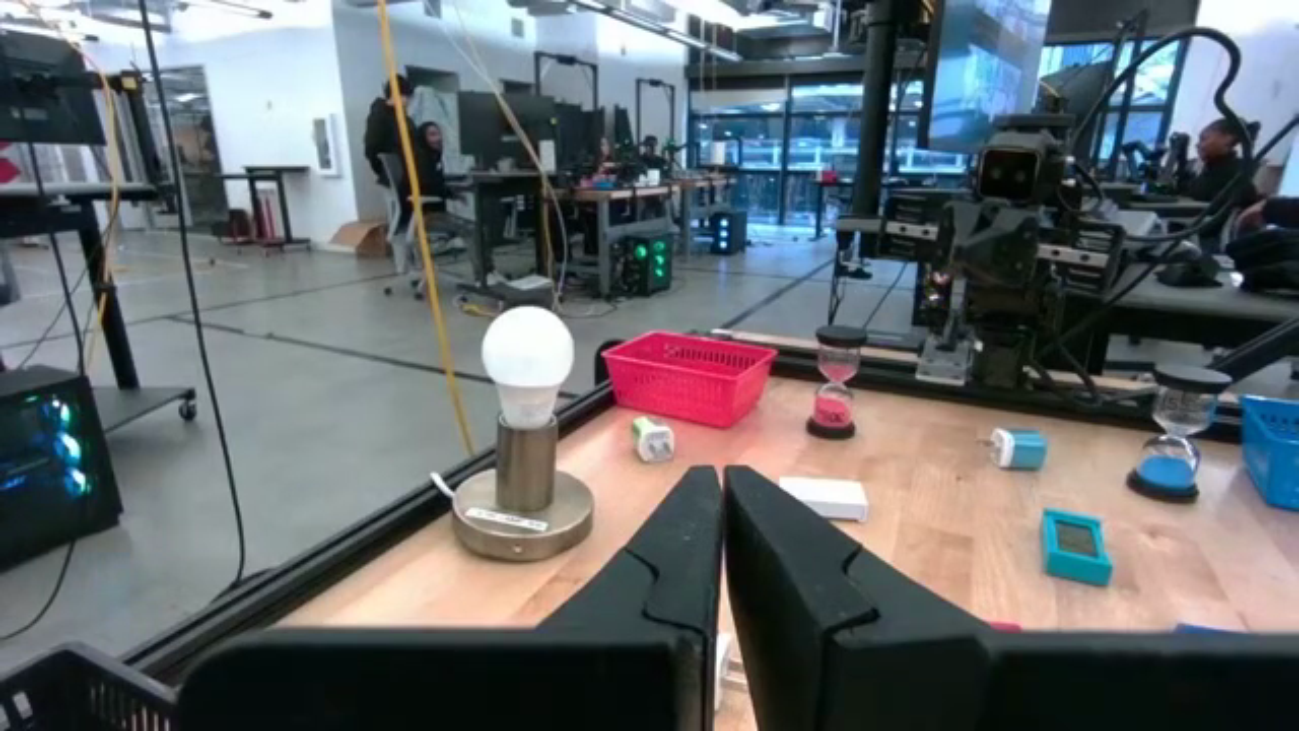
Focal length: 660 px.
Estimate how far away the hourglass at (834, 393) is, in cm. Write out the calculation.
Real span ≈ 10.4 cm
Endpoints: (830, 438), (842, 327)
Span in the image = sqrt((842 - 830)^2 + (438 - 327)^2) = 112 px
Depth = focal length * real span / span in the image = 660 * 10.4 / 112 = 61.3 cm
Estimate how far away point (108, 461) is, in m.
1.970
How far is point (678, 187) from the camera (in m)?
4.752
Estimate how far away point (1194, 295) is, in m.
0.917
